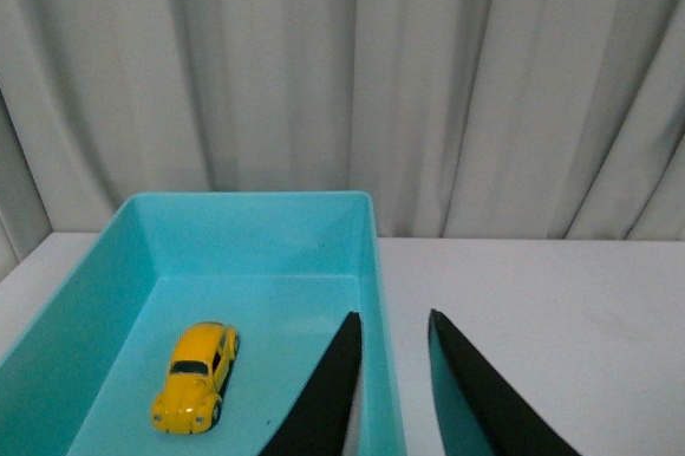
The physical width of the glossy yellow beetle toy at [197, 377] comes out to 43 millimetres.
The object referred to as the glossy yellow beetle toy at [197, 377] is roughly 89 millimetres long.
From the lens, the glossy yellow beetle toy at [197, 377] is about 362 millimetres away.
